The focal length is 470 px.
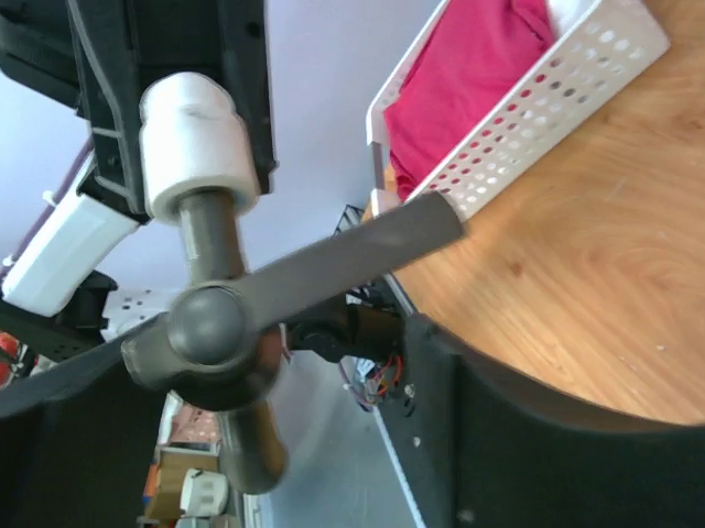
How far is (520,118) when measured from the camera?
1.305 ft

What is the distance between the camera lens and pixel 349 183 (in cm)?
80.4

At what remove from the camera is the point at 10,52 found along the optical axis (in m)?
0.26

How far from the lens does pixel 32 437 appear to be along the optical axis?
6.7cm

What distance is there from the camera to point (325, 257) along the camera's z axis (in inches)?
3.85

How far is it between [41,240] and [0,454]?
0.38 meters

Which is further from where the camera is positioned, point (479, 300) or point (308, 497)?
point (308, 497)

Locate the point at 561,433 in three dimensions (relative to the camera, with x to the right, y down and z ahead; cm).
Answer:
(2.6, 2.1, 6.1)

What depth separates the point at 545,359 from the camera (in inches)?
15.20

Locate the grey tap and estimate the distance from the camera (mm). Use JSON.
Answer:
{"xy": [213, 319], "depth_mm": 89}

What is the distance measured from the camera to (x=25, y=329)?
1.387 ft

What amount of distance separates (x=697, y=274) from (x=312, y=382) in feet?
1.88

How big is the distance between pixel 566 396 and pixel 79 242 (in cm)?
38.9

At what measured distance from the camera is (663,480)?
49 millimetres

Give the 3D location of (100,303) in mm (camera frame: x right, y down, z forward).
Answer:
(-265, 41, 476)

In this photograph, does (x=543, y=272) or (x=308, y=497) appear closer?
(x=543, y=272)

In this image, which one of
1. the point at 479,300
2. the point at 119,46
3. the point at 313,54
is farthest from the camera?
the point at 313,54

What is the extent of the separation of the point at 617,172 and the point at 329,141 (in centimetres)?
46.6
